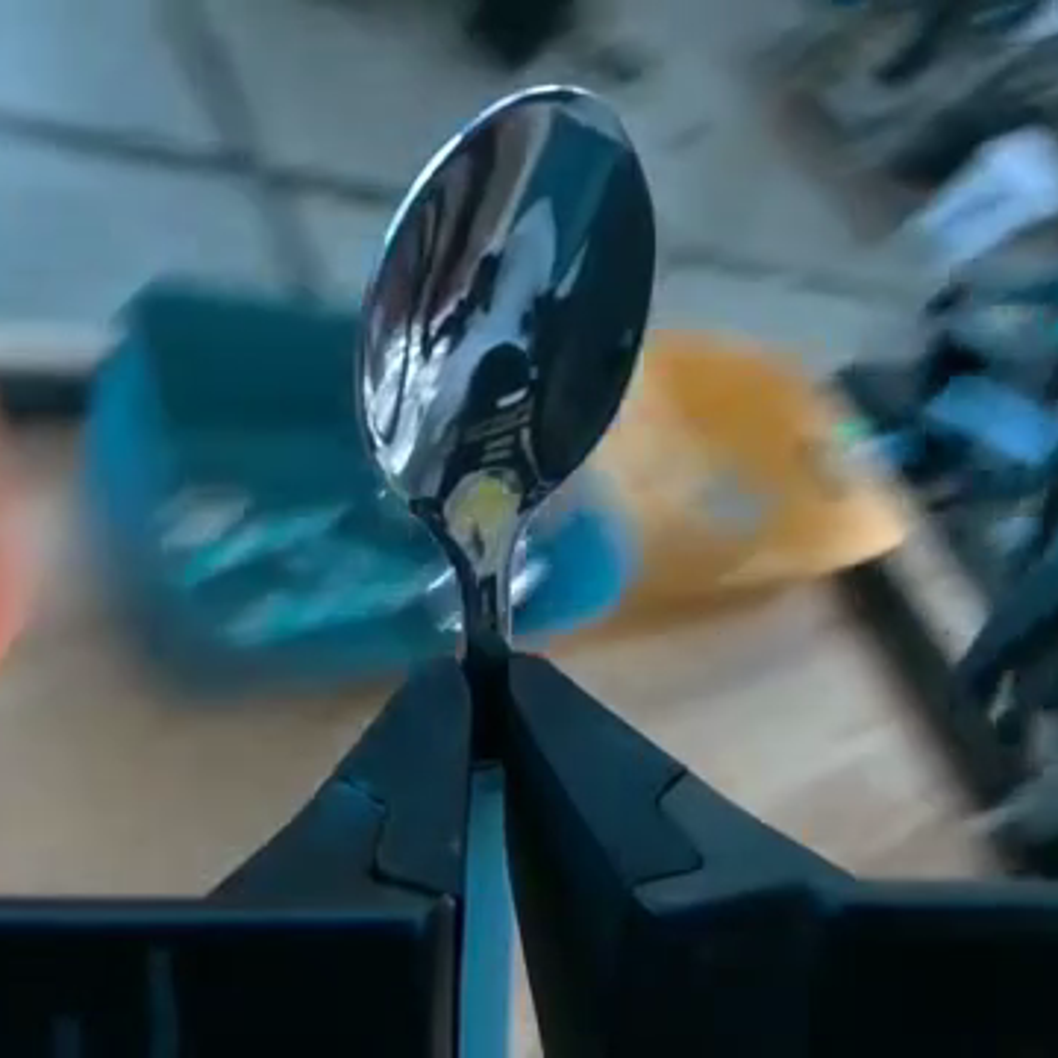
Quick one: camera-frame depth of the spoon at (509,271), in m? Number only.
0.106

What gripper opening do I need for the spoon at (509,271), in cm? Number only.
3.2

